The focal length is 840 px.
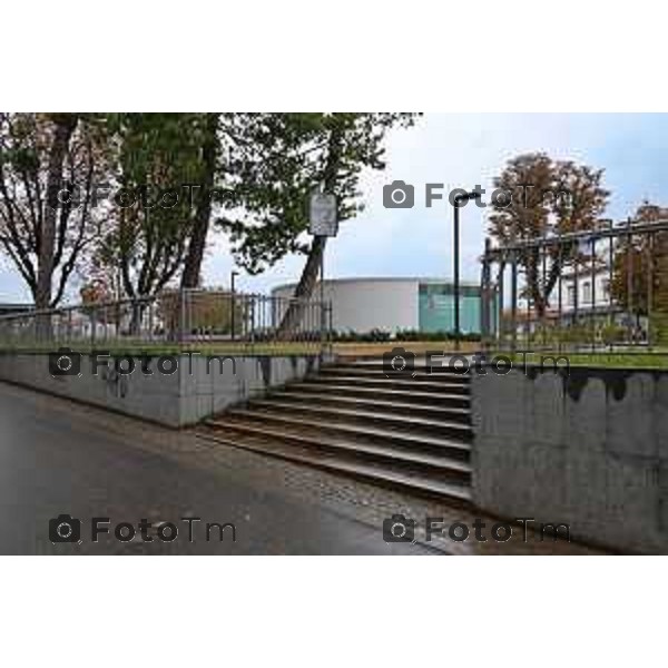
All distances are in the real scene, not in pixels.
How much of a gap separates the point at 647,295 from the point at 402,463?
3250 mm

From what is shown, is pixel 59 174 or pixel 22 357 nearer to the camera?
pixel 22 357

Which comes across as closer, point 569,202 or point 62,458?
point 62,458

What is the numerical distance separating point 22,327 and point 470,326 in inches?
600

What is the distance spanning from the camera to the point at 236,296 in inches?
520

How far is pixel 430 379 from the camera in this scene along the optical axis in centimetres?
1101

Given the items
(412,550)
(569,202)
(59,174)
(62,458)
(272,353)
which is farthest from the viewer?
(569,202)

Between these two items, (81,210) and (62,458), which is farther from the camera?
(81,210)

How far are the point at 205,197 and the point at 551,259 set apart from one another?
11.7m

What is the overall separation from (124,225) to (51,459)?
56.3 ft

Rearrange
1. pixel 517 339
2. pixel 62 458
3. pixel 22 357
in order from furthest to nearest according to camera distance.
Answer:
pixel 22 357 → pixel 62 458 → pixel 517 339

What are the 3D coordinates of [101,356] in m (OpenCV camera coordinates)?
(-4.04, 0.40, 14.58)

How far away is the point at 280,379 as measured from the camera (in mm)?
13117

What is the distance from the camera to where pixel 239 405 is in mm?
12688

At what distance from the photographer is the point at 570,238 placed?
23.3ft

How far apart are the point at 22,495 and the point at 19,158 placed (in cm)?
1668

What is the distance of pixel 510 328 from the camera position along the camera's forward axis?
25.2 ft

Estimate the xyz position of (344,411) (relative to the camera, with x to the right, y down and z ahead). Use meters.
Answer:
(0.14, 1.01, 10.97)

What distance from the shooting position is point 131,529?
687cm

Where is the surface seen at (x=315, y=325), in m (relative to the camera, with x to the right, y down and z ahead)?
(-0.31, -0.14, 13.95)

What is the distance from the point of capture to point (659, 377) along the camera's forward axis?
5961 millimetres

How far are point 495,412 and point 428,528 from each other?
1.19 meters

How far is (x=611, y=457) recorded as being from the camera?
6.29m
